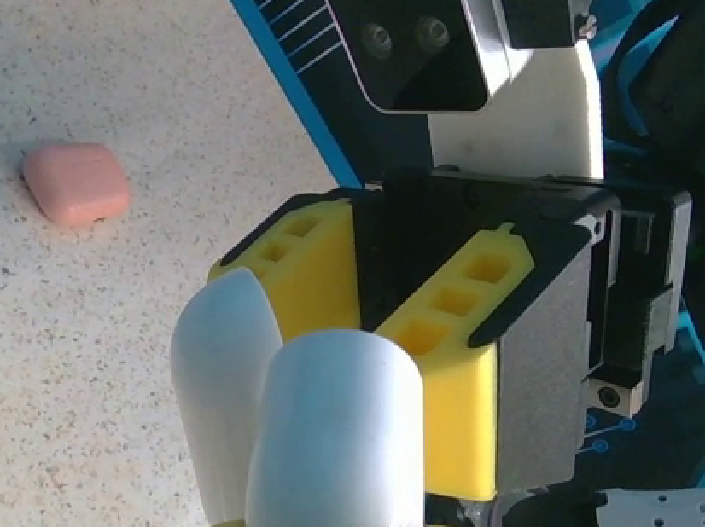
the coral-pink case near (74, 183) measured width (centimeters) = 5.6
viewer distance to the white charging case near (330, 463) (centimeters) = 7.0
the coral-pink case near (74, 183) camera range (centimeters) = 35.0
